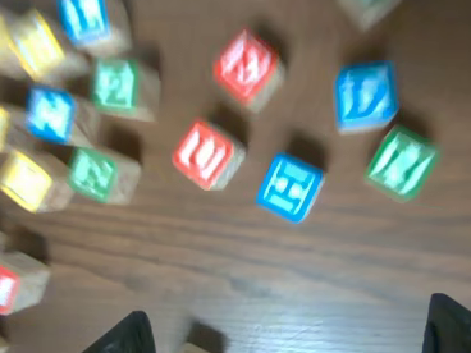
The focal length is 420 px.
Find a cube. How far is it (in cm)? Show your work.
Pixel: (295, 179)
Edge pixels: (278, 214), (303, 162)
Size in the image = √((303 - 278)² + (214 - 162)²) = 58 px
True size ≈ 3.4 cm
Depth = focal length × true size / size in the image = 420 × 3.4 / 58 = 24.6 cm
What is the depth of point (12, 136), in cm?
29.3
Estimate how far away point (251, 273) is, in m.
0.280
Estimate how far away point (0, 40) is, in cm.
28.0
